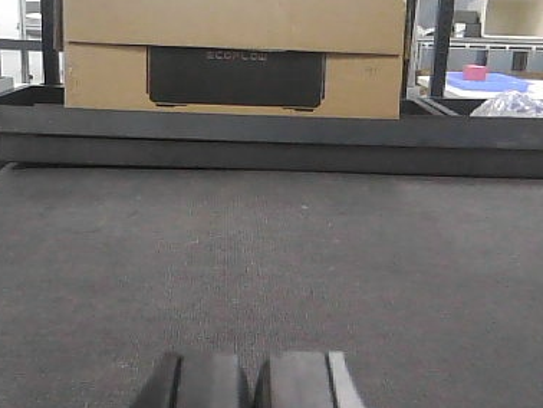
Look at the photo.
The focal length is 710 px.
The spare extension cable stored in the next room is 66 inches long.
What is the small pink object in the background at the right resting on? A flat blue object
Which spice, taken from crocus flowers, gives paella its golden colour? Saffron
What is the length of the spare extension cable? The spare extension cable is 66 inches long.
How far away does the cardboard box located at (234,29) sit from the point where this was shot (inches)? ~35.7 inches
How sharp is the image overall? Somewhat soft and grainy
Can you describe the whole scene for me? A gripper's two jaws reach in from the bottom edge over a dark grey, textured surface. Beyond it is a black frame or rail, with a large brown box that has a black panel behind it. Shelves and assorted items are visible in the background on both sides.
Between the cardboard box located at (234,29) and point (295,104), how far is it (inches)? ~4.9 inches
